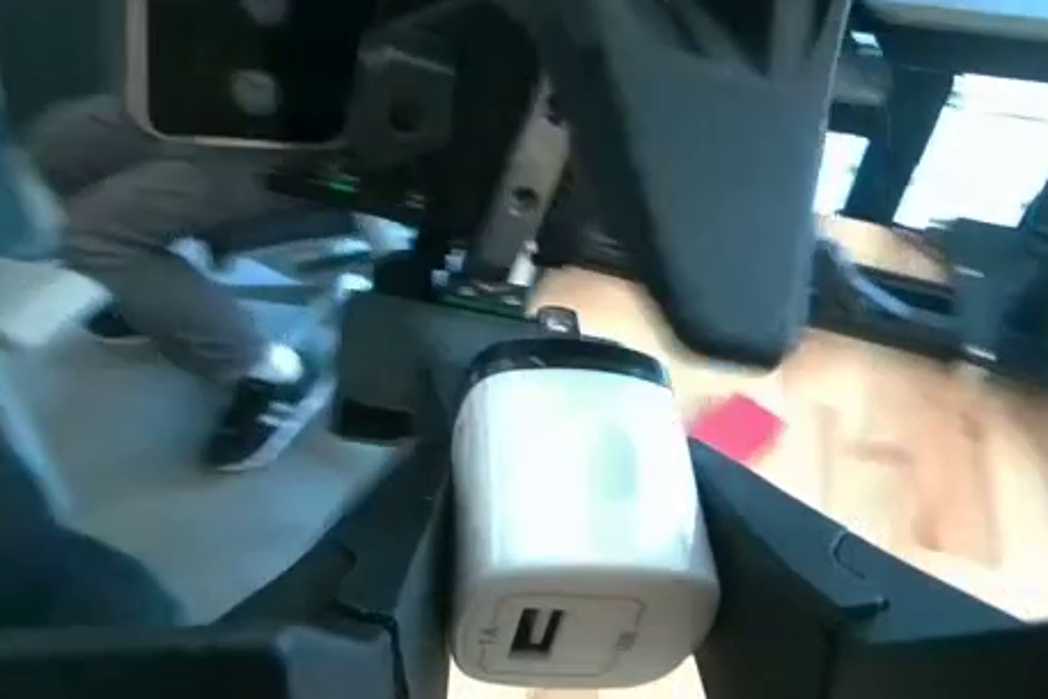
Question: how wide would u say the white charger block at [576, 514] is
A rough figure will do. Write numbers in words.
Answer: Three centimetres.

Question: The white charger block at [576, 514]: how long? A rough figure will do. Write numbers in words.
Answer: Four centimetres.

